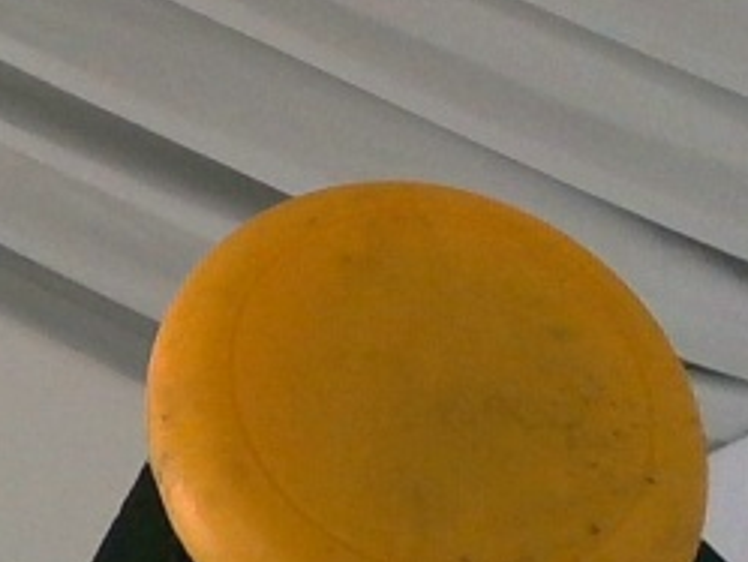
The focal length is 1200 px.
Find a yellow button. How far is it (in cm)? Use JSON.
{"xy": [428, 440], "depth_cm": 7.2}
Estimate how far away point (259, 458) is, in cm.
7.0
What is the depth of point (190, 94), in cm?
65.0
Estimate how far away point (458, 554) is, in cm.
6.8
